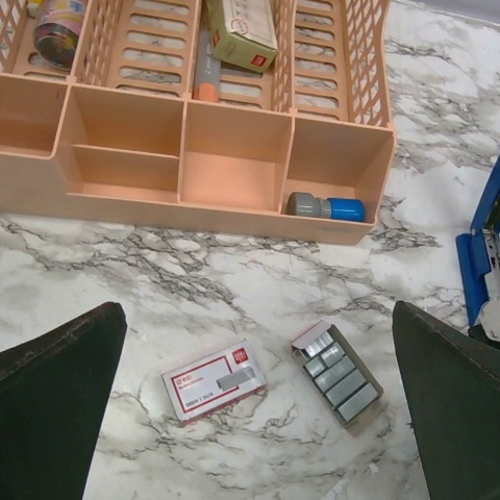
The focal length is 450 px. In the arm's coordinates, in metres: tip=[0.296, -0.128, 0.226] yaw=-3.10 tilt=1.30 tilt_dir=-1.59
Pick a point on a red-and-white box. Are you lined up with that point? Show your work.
Red-and-white box: at (218, 379)
Spot straight below the gripper: (208, 392)
Error right in the picture ≈ 0.006 m
Error up in the picture ≈ 0.009 m
Picture right, in the arm's axes = (cos(yaw), sin(yaw)) = (cos(-3.10), sin(-3.10)) = (-0.999, -0.042)
Picture up, in the arm's axes = (-sin(yaw), cos(yaw)) = (0.042, -0.999)
Move = error right × picture right + error up × picture up = 0.006 × (-0.999, -0.042) + 0.009 × (0.042, -0.999) = (-0.006, -0.009) m
Goal = tip + move = (0.296, -0.128) + (-0.006, -0.009) = (0.290, -0.137) m
Length of the move = √((-0.006)² + (-0.009)²) = 0.011 m
Lined up (within 0.02 m)? 0.011 < 0.02, so yes
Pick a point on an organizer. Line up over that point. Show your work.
Organizer: at (68, 145)
Spot straight below the gripper: (208, 392)
Error right in the picture ≈ -0.114 m
Error up in the picture ≈ 0.158 m
Picture right, in the arm's axes = (cos(yaw), sin(yaw)) = (cos(-3.10), sin(-3.10)) = (-0.999, -0.042)
Picture up, in the arm's axes = (-sin(yaw), cos(yaw)) = (0.042, -0.999)
Move = error right × picture right + error up × picture up = -0.114 × (-0.999, -0.042) + 0.158 × (0.042, -0.999) = (0.121, -0.153) m
Goal = tip + move = (0.296, -0.128) + (0.121, -0.153) = (0.417, -0.281) m
Length of the move = √(0.121² + (-0.153)²) = 0.195 m
Lined up before the move (within 0.02 m)? 0.195 ≥ 0.02, so no
